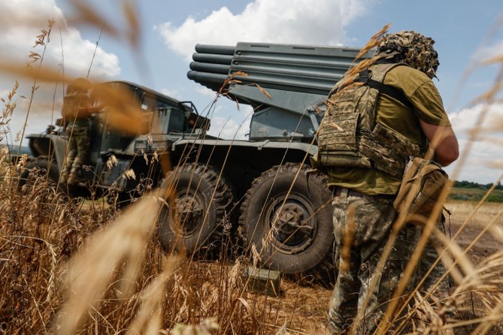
**Question:** Can I get the width of the pouch on vest located at x=420, y=190? Answer in centimetres. A rough figure will do. Leave out the unit.
**Answer:** 19

**Question:** Which has the larger depth value, the elevated launcher assembly or the camouflage trousers located at x=364, y=261?
**Answer:** elevated launcher assembly

**Question:** What's the overall length of the pouch on vest located at x=420, y=190? Answer in centimetres. A rough figure will do. Leave out the unit.
**Answer:** 31

